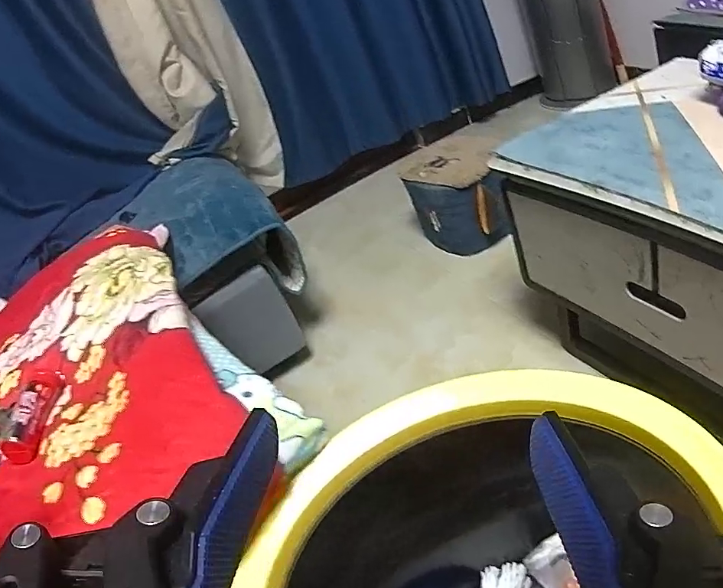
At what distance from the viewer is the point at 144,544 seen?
6.8 cm

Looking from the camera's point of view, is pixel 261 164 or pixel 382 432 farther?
pixel 261 164

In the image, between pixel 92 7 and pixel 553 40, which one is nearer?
pixel 92 7

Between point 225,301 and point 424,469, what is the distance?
2.790 ft

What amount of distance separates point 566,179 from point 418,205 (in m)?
0.756

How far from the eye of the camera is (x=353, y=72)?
181.0cm

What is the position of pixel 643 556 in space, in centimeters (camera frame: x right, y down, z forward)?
(4.7, 4.5, 6.0)

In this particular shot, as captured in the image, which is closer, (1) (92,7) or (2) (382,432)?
(2) (382,432)

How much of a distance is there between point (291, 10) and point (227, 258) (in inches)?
46.14

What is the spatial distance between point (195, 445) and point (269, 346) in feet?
3.049

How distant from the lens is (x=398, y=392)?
3.324 ft

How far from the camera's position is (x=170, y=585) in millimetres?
63

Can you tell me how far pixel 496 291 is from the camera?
1.140m

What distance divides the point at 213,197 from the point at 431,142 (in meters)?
1.368

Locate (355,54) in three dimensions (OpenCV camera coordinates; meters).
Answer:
(-0.042, -0.993, 1.777)

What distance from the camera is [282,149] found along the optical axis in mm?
1893

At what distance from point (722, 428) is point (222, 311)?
1042mm

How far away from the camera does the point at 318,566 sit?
0.254 meters

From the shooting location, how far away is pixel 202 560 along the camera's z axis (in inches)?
2.77

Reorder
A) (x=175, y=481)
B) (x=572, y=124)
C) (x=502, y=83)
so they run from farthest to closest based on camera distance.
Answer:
(x=502, y=83), (x=572, y=124), (x=175, y=481)

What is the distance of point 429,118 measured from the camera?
203.2cm

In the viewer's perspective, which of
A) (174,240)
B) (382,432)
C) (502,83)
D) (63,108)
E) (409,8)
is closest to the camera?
(382,432)

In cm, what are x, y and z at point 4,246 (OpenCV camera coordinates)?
(-131.4, -17.6, 134.8)
